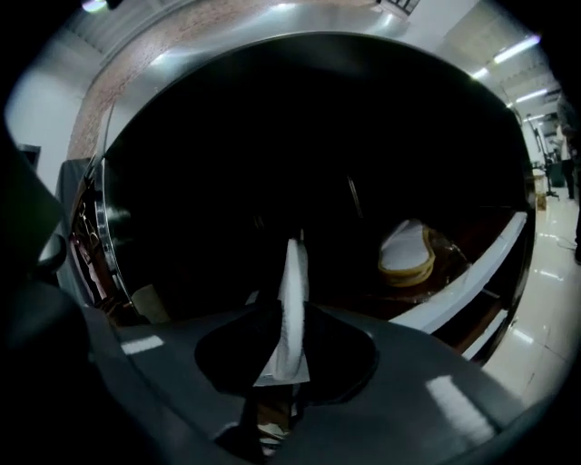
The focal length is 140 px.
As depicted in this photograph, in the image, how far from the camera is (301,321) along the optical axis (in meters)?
0.094
